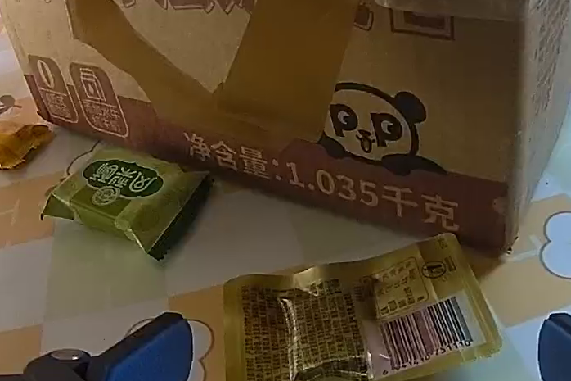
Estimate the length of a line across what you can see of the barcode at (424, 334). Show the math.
Physical span ≈ 2.6 cm
Edges: (386, 348), (465, 320)
Span in the image = sqrt((465 - 386)^2 + (348 - 320)^2) = 84 px
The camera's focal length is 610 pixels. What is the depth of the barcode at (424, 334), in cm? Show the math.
Depth = focal length * physical span / span in the image = 610 * 2.6 / 84 = 18.9 cm
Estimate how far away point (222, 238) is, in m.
0.242
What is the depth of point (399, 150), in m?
0.207
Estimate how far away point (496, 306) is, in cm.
19.8
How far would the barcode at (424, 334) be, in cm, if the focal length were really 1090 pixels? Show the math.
Depth = focal length * physical span / span in the image = 1090 * 2.6 / 84 = 33.7 cm
